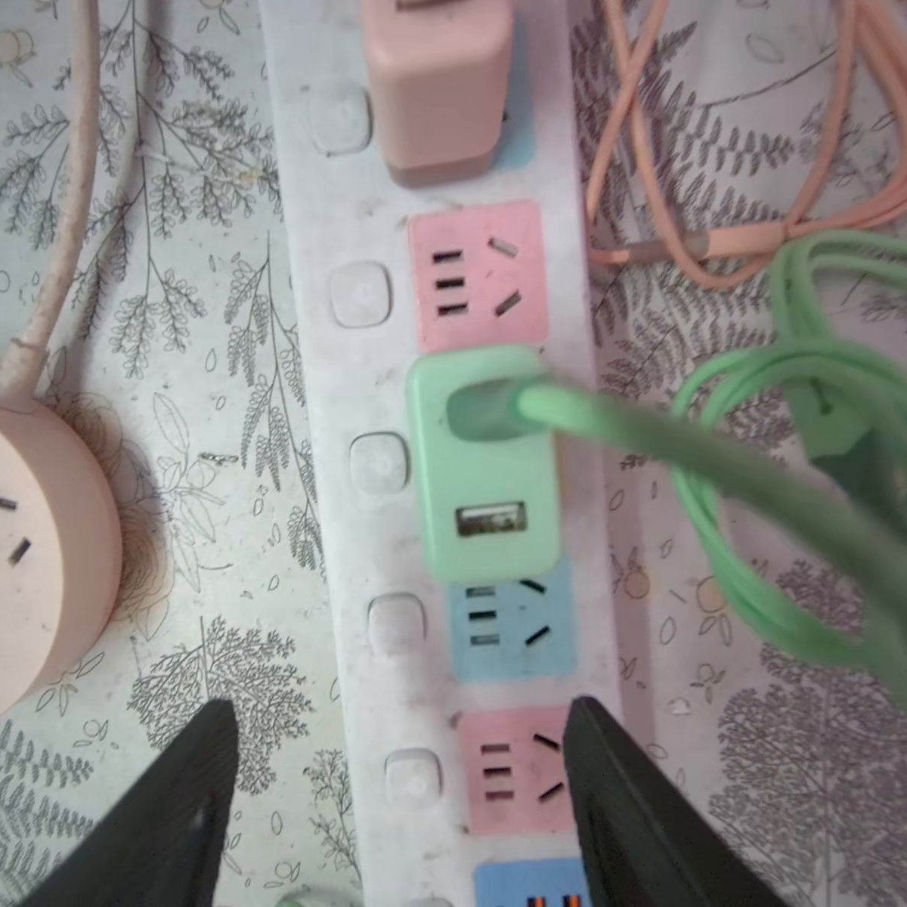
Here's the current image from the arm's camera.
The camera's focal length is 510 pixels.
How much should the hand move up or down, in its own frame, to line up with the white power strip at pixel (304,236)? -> Up 2.9 in
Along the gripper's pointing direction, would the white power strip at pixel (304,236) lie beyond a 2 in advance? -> Yes
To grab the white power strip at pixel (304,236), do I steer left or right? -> left
